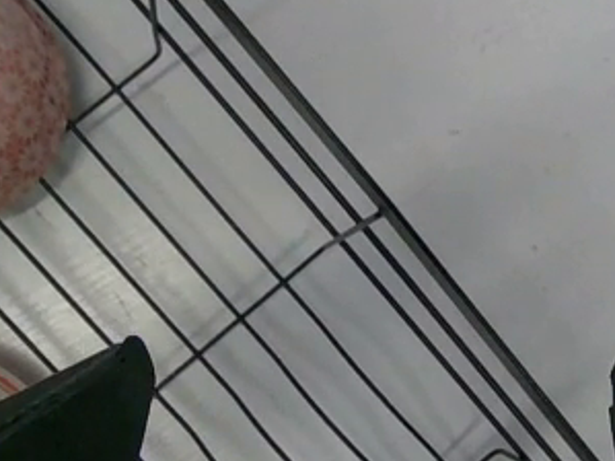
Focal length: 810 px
Distance between the spot at (488, 451) and the spot at (66, 317) please
Answer in metres.
0.22
Distance between the spot at (587, 410) and the spot at (517, 402) please
Answer in metres.
0.04
Distance between the spot at (42, 355) and the spot at (297, 75) please
Answer in metres.
0.18
Give the depth of the spot at (66, 317) relative to the camera. Answer in metres.
0.40
Along the viewing direction, how far away is the spot at (517, 402)? Answer in metres.
0.42
In this picture, how far from the camera is the spot at (42, 355)? Answer in metres.
0.39
